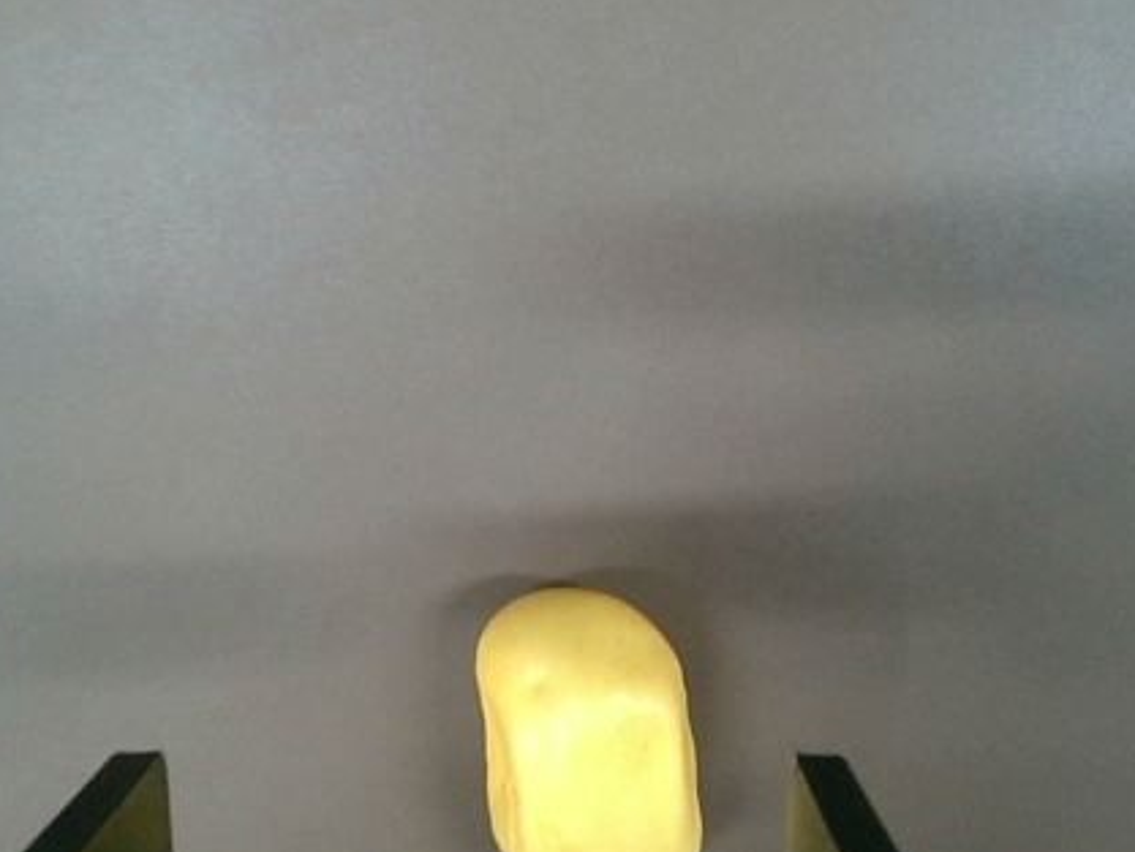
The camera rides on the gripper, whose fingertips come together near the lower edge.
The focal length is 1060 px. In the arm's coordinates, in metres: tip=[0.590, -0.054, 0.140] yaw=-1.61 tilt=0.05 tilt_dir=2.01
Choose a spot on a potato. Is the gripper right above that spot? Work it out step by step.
Potato: pixel (591, 760)
Spot straight below the gripper: (515, 669)
Gap right in the picture ≈ 0.017 m
Gap up in the picture ≈ -0.018 m
Picture right, in the arm's axes = (cos(yaw), sin(yaw)) = (cos(-1.61), sin(-1.61)) = (-0.039, -0.999)
Picture up, in the arm's axes = (-sin(yaw), cos(yaw)) = (0.999, -0.039)
Move = gap right * picture right + gap up * picture up = 0.017 * (-0.039, -0.999) + (-0.018) * (0.999, -0.039) = (-0.019, -0.016) m
Target = tip + move = (0.590, -0.054) + (-0.019, -0.016) = (0.571, -0.070) m
Length of the move = sqrt((-0.019)^2 + (-0.016)^2) = 0.025 m
Lined up (within 0.02 m)? 0.025 >= 0.02, so no
